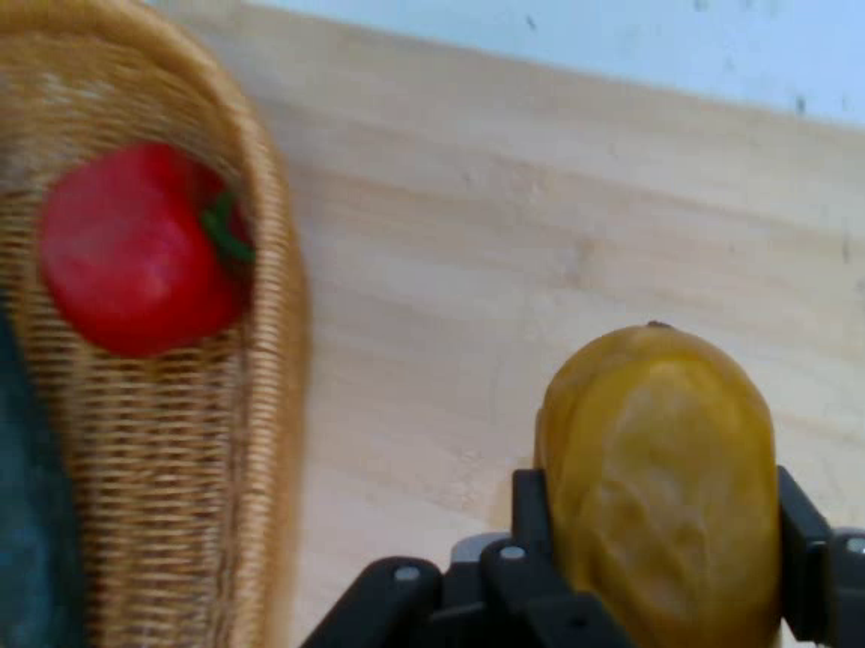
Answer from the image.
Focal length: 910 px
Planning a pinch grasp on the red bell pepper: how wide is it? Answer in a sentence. Side to side, the width of the red bell pepper is about 7.1cm.
